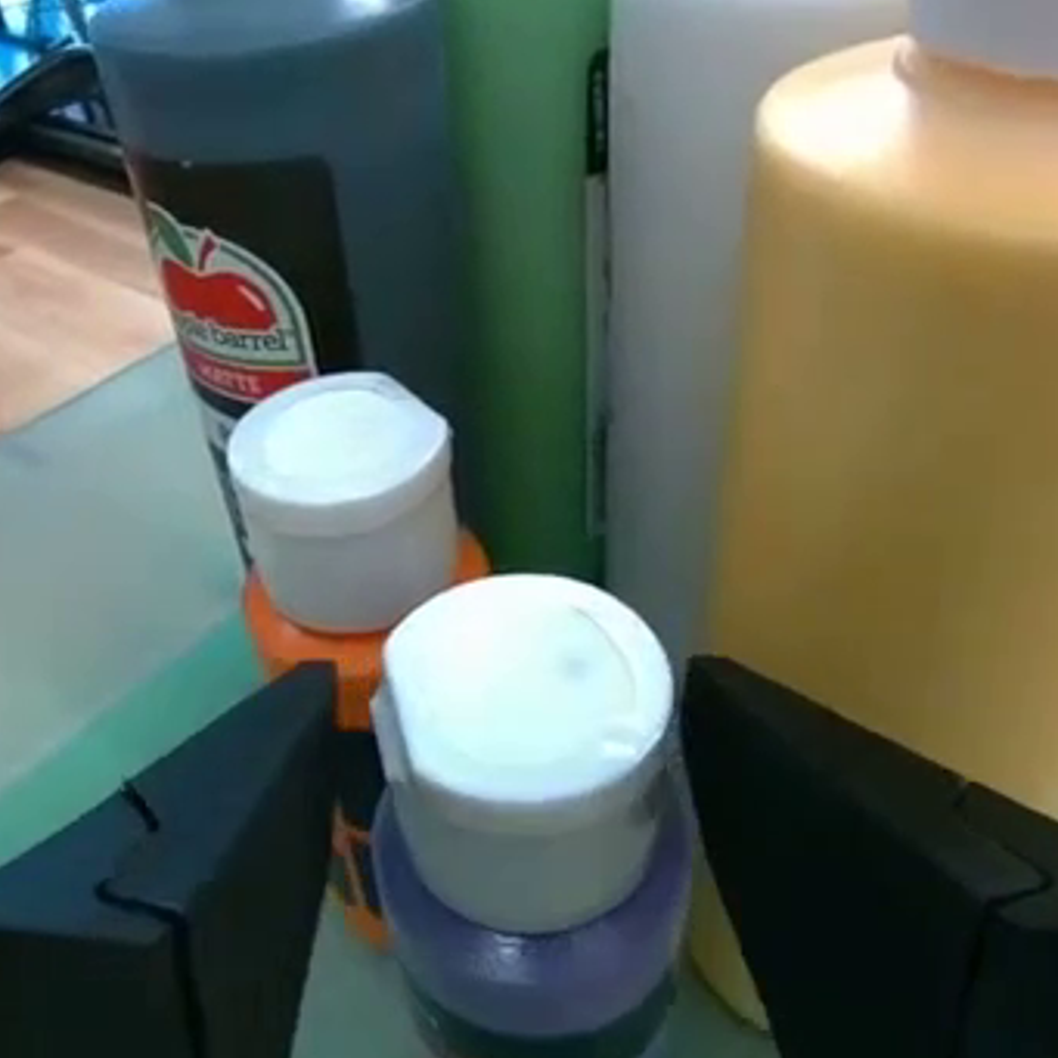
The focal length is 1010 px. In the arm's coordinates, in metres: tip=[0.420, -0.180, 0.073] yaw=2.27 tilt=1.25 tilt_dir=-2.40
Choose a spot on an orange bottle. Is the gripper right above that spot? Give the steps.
Orange bottle: pixel (345, 497)
Spot straight below the gripper: (535, 706)
Gap right in the image ~ -0.018 m
Gap up in the image ~ 0.017 m
Image right, in the arm's axes = (cos(yaw), sin(yaw)) = (cos(2.27), sin(2.27)) = (-0.644, 0.765)
Image up, in the arm's axes = (-sin(yaw), cos(yaw)) = (-0.765, -0.644)
Move = gap right * image right + gap up * image up = -0.018 * (-0.644, 0.765) + 0.017 * (-0.765, -0.644) = (-0.001, -0.025) m
Target = tip + move = (0.420, -0.180) + (-0.001, -0.025) = (0.419, -0.205) m
Length of the move = sqrt((-0.001)**2 + (-0.025)**2) = 0.025 m
Lined up (within 0.02 m)? 0.025 >= 0.02, so no
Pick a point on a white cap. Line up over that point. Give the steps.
White cap: pixel (519, 733)
Spot straight below the gripper: (535, 706)
Gap right in the image ~ -0.001 m
Gap up in the image ~ -0.019 m
Image right, in the arm's axes = (cos(yaw), sin(yaw)) = (cos(2.27), sin(2.27)) = (-0.644, 0.765)
Image up, in the arm's axes = (-sin(yaw), cos(yaw)) = (-0.765, -0.644)
Move = gap right * image right + gap up * image up = -0.001 * (-0.644, 0.765) + (-0.019) * (-0.765, -0.644) = (0.015, 0.011) m
Target = tip + move = (0.420, -0.180) + (0.015, 0.011) = (0.435, -0.169) m
Length of the move = sqrt(0.015**2 + 0.011**2) = 0.019 m
Lined up already (within 0.02 m)? 0.019 < 0.02, so yes
